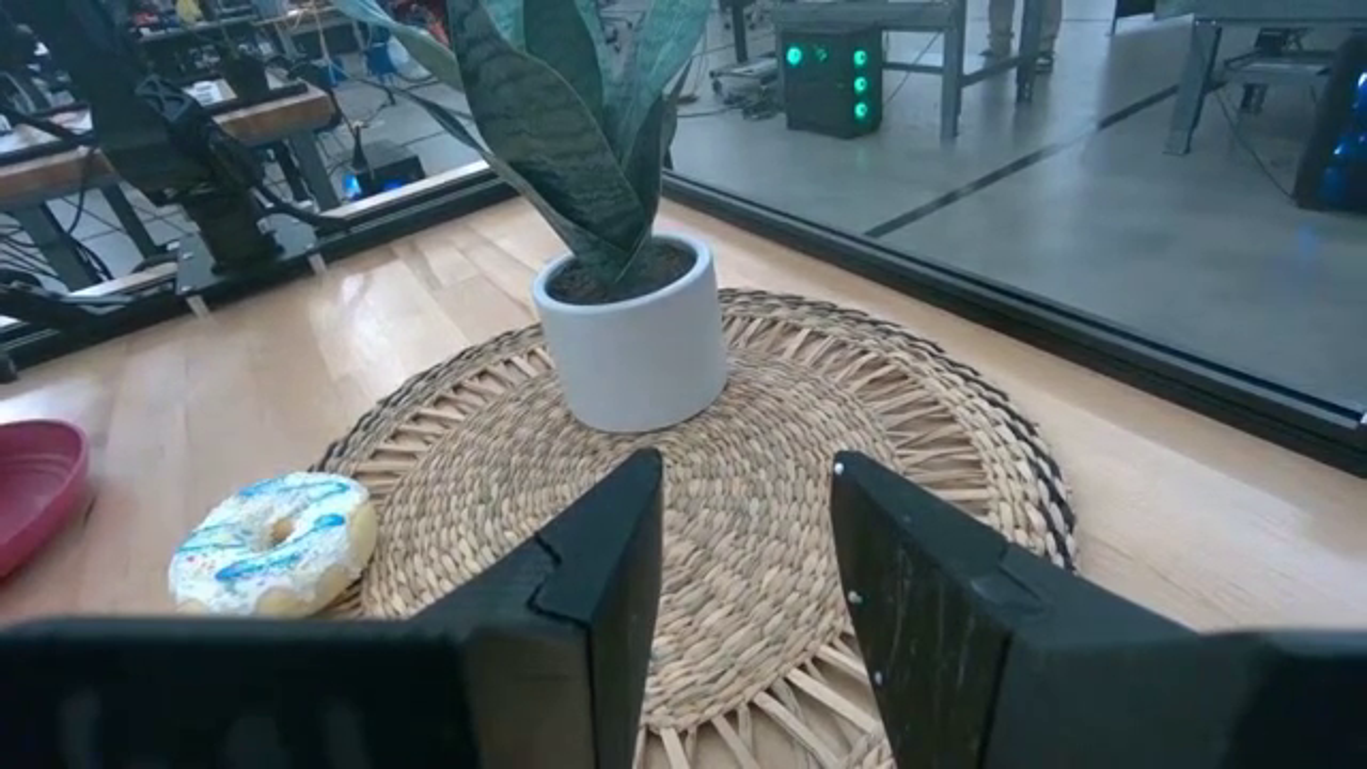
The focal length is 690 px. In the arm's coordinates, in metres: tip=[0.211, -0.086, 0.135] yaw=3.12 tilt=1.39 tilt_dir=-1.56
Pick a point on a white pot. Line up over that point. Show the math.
White pot: at (631, 330)
Where the gripper would land: below the picture
Error right in the picture ≈ -0.050 m
Error up in the picture ≈ 0.213 m
Picture right, in the arm's axes = (cos(yaw), sin(yaw)) = (cos(3.12), sin(3.12)) = (-1.000, 0.022)
Picture up, in the arm's axes = (-sin(yaw), cos(yaw)) = (-0.022, -1.000)
Move = error right × picture right + error up × picture up = -0.050 × (-1.000, 0.022) + 0.213 × (-0.022, -1.000) = (0.045, -0.214) m
Target = tip + move = (0.211, -0.086) + (0.045, -0.214) = (0.256, -0.300) m
Distance to move = √(0.045² + (-0.214)²) = 0.219 m
Lined up to begin with (within 0.02 m)? 0.219 ≥ 0.02, so no
